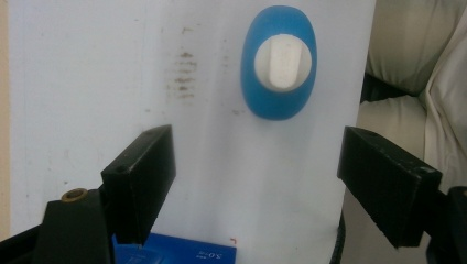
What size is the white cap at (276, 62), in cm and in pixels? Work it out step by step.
True span: about 3.2 cm
Edge pixels: (254, 62), (311, 62)
Span in the image = 311 - 254 = 57 px
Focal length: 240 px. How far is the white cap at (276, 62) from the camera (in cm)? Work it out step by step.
Depth = focal length * true span / span in the image = 240 * 3.2 / 57 = 13.5 cm
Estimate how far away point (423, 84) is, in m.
0.454
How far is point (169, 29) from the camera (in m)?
0.323
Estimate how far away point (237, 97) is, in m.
0.325
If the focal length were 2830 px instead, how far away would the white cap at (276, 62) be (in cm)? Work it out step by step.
Depth = focal length * true span / span in the image = 2830 * 3.2 / 57 = 158.9 cm
